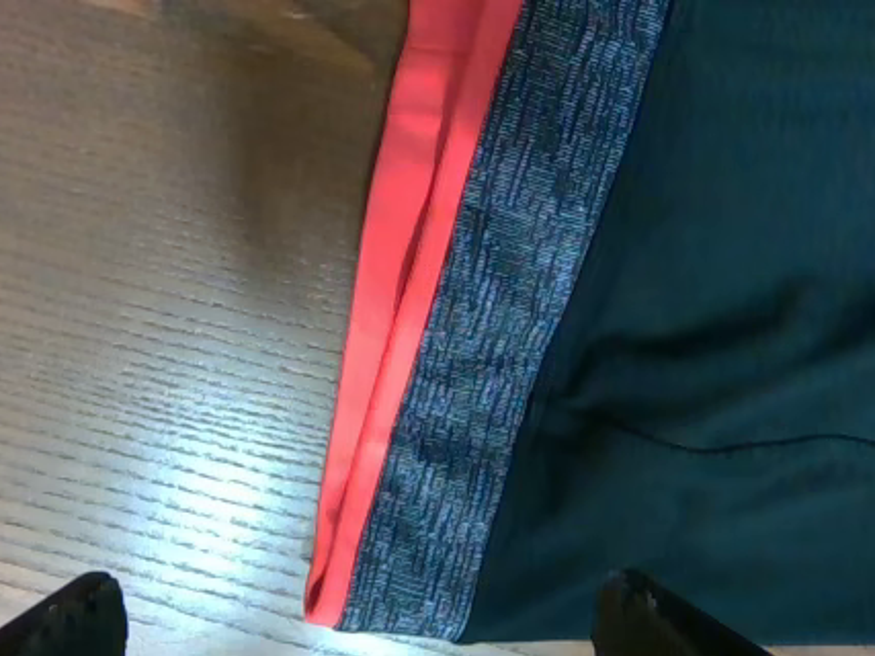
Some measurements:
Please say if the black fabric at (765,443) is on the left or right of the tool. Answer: Right.
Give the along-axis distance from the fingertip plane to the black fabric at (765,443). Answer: 11.3 cm.
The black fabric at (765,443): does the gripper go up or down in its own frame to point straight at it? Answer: Down.
